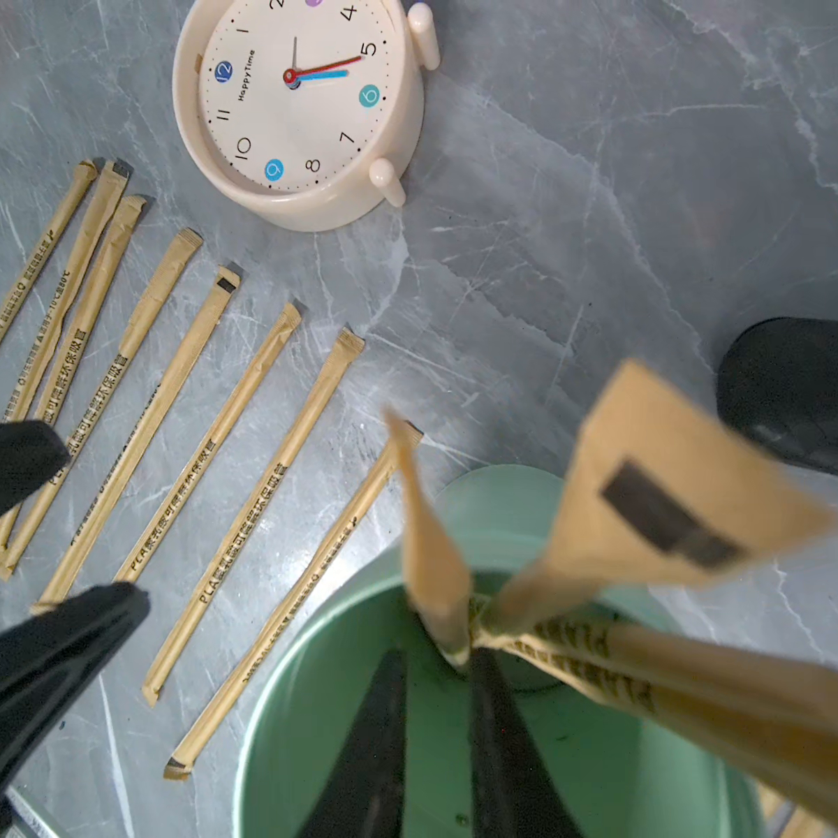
**Alignment to the clock, two components please: lateral and vertical. Report lengths in cm.**
6.4 centimeters to the left and 12.0 centimeters up

**What's the distance from my viewpoint to the clock? Report lengths in cm.**
Approximately 23.0 centimeters

